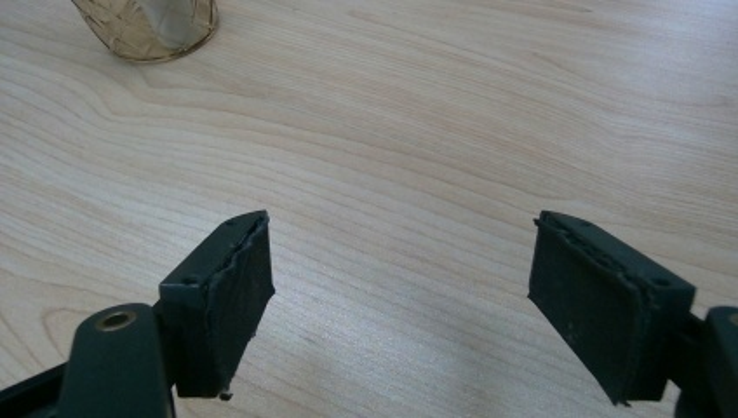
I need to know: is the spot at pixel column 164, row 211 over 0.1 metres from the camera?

yep

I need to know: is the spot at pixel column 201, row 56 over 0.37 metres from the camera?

nope

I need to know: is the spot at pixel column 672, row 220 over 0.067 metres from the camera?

yep

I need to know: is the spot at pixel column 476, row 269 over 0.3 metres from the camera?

nope

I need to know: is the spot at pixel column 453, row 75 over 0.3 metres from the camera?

nope

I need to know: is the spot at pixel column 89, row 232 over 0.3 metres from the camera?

nope

